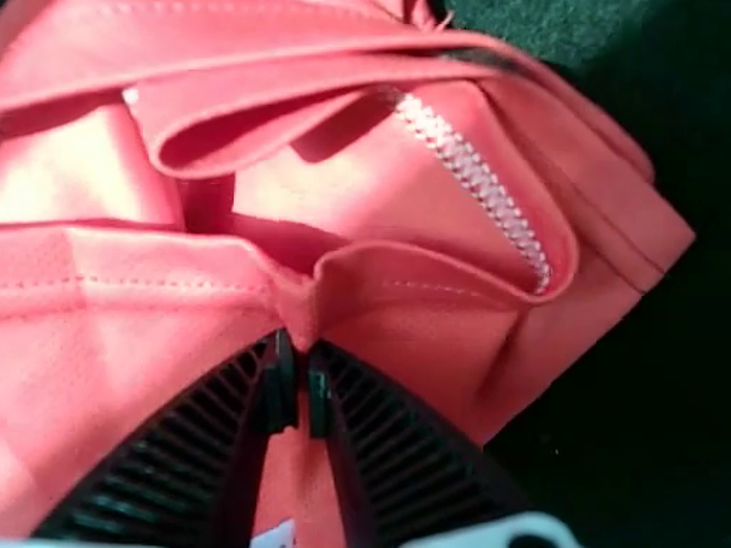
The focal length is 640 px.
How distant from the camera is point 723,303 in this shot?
0.543 ft

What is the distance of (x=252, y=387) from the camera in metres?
0.114

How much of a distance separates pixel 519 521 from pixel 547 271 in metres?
0.070

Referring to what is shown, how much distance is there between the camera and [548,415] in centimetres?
17.9

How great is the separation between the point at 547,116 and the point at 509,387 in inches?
2.63

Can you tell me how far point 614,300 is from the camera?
0.151 meters

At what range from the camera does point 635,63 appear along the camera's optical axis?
0.463ft

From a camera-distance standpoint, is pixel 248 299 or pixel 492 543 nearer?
pixel 492 543

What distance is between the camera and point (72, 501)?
0.085 m

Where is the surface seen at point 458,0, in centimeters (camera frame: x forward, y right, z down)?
(13.5, 1.9, -5.7)

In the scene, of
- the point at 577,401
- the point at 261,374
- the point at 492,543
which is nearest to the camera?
the point at 492,543

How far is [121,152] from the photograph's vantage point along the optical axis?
0.390ft

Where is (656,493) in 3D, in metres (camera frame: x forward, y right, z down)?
(0.189, 0.084, 0.063)

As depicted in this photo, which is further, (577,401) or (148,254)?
(577,401)

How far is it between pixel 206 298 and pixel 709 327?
12.6 centimetres

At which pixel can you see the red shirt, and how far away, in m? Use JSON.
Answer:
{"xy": [483, 259], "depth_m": 0.140}

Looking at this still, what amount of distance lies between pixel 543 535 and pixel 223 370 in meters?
0.063

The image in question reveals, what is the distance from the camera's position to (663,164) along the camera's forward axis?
0.150 m
